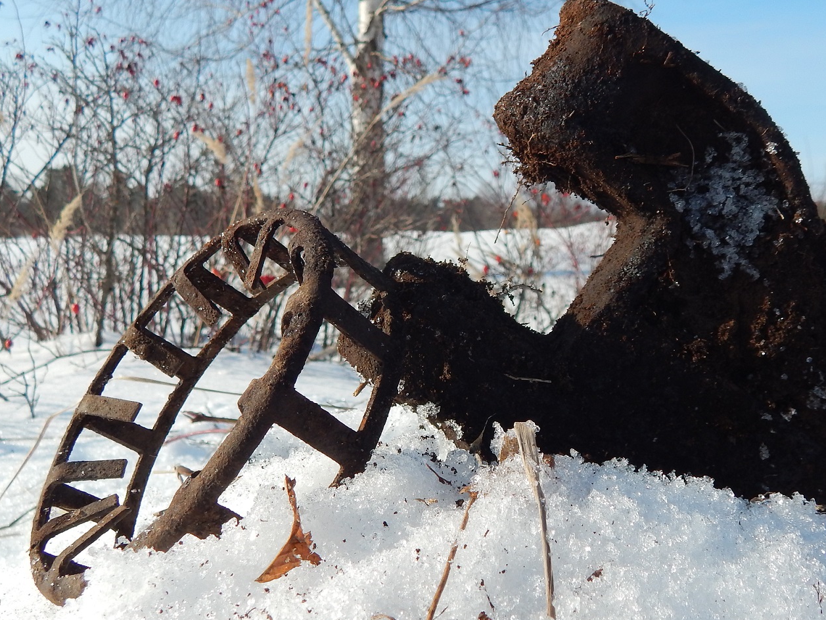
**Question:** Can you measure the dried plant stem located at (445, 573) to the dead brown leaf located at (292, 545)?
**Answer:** 5.8 cm

